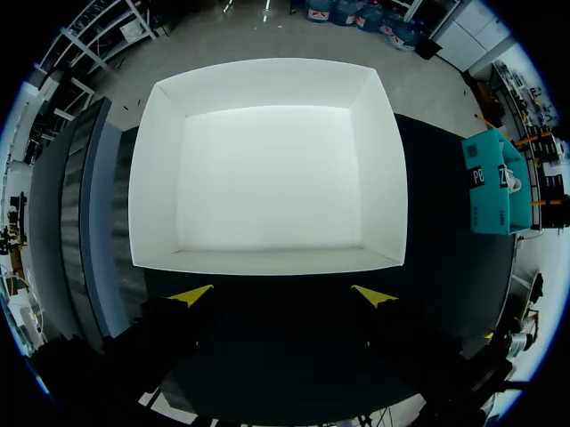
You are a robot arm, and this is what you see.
Checking pixel (x=205, y=70) against pixel (x=263, y=149), the farther from the camera turns out to be pixel (x=263, y=149).
Checking pixel (x=334, y=85) against pixel (x=269, y=124), the farther from the camera turns out to be pixel (x=269, y=124).
As the crow flies, pixel (x=205, y=70) to pixel (x=199, y=230) is 29.6 centimetres.
The 3D distance between pixel (x=269, y=124) and pixel (x=211, y=238) comes to 25.2 centimetres.
Relative to the camera, pixel (x=199, y=230) sits at a depth of 34.4 centimetres.
